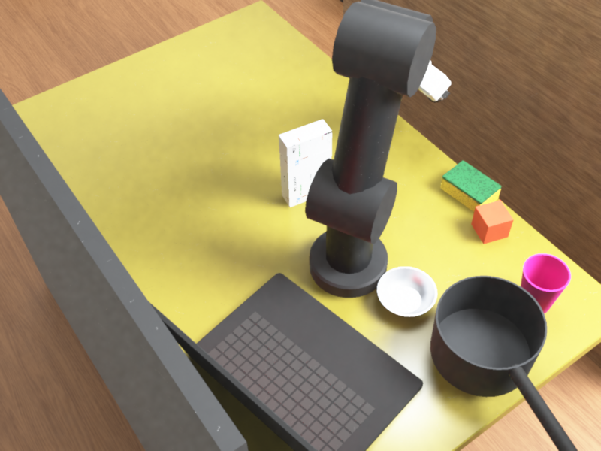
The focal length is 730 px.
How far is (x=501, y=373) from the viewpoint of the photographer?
3.574 ft

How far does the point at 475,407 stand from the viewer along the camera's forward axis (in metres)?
1.144

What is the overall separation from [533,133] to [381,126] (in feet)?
2.354

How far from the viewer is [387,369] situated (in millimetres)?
1176

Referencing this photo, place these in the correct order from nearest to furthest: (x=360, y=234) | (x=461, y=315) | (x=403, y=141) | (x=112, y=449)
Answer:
(x=360, y=234)
(x=461, y=315)
(x=403, y=141)
(x=112, y=449)

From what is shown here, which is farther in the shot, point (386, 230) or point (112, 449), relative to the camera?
point (112, 449)

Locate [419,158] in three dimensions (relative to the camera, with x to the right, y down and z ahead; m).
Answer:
(0.242, -0.135, 1.486)

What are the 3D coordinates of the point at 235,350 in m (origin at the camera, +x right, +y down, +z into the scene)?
(-0.107, 0.206, 1.202)

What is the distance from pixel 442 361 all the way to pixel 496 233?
0.299 m

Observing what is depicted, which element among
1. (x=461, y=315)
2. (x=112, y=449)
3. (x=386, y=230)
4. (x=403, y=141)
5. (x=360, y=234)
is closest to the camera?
(x=360, y=234)

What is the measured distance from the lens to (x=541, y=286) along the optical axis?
1.266 metres

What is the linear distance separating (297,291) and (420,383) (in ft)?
0.868

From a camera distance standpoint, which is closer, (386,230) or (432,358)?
(432,358)

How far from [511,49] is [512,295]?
2.106ft

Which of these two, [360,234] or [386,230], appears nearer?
[360,234]

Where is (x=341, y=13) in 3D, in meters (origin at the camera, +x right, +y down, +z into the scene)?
(0.158, -0.818, 2.830)

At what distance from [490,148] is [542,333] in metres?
0.770

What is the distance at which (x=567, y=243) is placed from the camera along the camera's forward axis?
173.4cm

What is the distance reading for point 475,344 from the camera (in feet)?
3.970

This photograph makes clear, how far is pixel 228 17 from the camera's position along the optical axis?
1.802 m

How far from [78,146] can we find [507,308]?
91.7 cm

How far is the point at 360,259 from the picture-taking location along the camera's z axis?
1242 mm

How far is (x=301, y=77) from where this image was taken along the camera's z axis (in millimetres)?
1653
